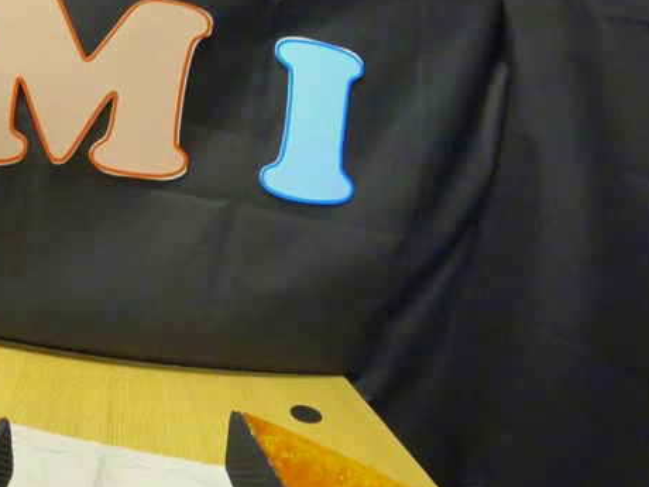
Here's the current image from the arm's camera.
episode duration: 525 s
**Do you think the bench located at (91, 390) or point (285, 363) is closer to the camera?**
the bench located at (91, 390)

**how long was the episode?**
525 s

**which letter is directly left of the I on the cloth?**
the letter M

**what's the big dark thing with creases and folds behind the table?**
It's a black cloth or sheet hung up as a backdrop.

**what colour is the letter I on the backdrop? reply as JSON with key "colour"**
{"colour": "blue"}

